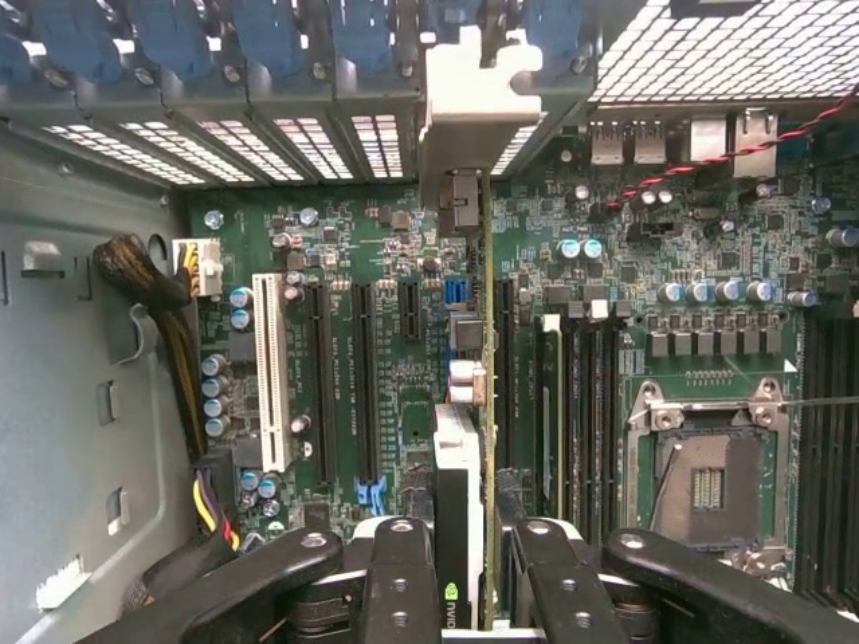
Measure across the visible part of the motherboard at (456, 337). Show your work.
True size ≈ 27.7 cm
Endpoints: (199, 317), (803, 365)
Size in the image = √((803 − 199)² + (365 − 317)²) = 606 px
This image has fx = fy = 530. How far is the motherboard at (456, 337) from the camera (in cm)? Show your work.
Distance from the camera = focal length × true size / size in the image = 530 × 27.7 / 606 = 24.2 cm
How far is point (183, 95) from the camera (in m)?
0.123
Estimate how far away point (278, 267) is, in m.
0.234
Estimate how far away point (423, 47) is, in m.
0.122
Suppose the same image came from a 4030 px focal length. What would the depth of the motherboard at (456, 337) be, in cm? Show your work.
Distance from the camera = focal length × true size / size in the image = 4030 × 27.7 / 606 = 184.2 cm
